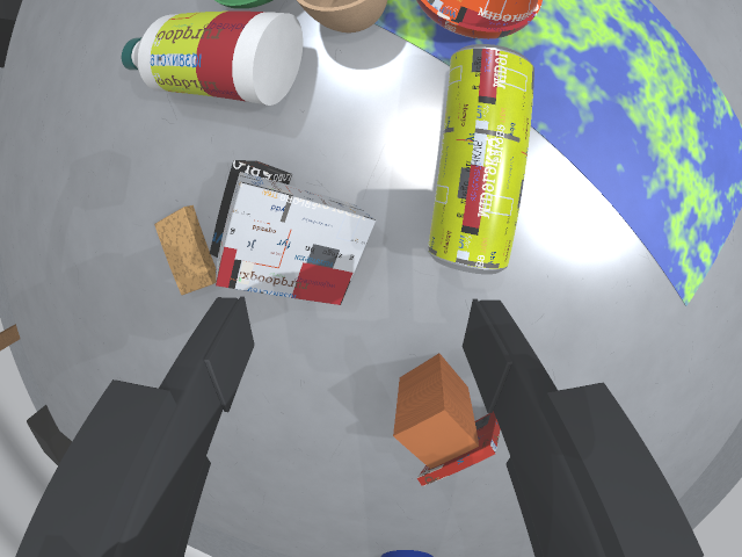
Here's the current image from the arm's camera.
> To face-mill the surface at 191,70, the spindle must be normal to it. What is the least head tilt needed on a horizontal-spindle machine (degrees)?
53 degrees.
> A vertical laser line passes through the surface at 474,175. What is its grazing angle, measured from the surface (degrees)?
71 degrees.
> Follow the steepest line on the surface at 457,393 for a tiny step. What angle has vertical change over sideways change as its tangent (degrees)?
90 degrees.
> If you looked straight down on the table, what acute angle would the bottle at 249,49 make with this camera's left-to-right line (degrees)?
18 degrees.
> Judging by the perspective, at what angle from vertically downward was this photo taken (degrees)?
20 degrees.
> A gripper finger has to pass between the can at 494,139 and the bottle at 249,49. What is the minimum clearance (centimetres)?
10.4 cm.
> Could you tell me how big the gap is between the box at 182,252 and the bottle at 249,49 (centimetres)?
9.2 cm.
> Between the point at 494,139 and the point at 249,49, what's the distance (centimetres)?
14.6 cm.
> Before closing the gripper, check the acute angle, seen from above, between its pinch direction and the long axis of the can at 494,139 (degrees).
85 degrees.
